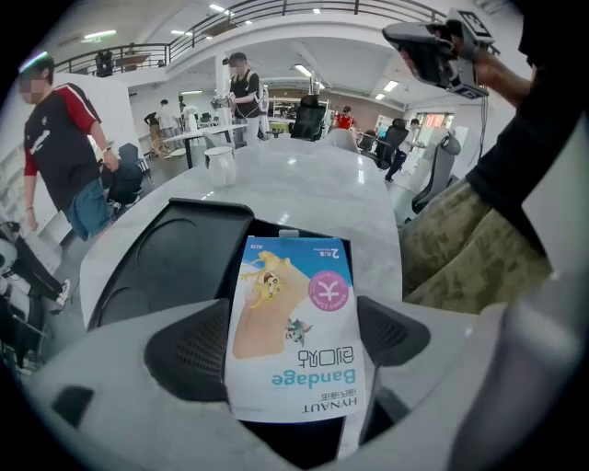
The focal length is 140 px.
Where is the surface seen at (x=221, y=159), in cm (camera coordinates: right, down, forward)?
(-17.1, -16.8, 27.9)

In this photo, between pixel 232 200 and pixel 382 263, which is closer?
pixel 382 263

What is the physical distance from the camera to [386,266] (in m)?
0.217

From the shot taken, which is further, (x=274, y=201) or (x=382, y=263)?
(x=274, y=201)

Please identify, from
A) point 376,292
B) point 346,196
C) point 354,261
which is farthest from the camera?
point 346,196

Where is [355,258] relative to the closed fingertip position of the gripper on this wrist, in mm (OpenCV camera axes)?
(96, -8, 115)

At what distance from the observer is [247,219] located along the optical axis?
0.173 metres

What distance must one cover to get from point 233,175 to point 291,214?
0.189 metres

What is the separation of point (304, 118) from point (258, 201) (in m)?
1.818

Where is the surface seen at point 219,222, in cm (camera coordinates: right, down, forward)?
(-9.7, -1.2, 16.5)

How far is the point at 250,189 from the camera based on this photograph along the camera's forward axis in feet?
1.132

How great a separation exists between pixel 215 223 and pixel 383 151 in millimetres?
2276

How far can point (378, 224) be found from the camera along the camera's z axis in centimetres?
29.4

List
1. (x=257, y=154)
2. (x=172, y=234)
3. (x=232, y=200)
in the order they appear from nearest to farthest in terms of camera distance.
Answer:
(x=172, y=234), (x=232, y=200), (x=257, y=154)

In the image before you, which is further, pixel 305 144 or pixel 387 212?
pixel 305 144

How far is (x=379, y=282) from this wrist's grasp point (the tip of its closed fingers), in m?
0.154

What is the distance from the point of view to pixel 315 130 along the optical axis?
144.0 cm

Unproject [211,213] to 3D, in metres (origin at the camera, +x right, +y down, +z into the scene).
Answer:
(-0.115, -0.025, 0.173)

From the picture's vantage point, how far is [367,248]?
24.1cm

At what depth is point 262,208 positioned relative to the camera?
11.66 inches

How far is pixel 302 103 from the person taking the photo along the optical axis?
55.59 inches

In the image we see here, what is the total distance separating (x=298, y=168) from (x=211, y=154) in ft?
0.952

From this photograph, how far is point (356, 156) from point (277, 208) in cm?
67.1

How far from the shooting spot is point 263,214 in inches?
11.12

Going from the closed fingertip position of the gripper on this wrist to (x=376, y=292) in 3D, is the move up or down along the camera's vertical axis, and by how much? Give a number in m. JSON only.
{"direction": "down", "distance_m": 0.038}

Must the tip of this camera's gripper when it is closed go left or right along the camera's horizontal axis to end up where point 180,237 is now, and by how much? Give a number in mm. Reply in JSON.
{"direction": "left", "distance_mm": 149}

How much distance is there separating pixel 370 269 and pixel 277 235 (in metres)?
0.162
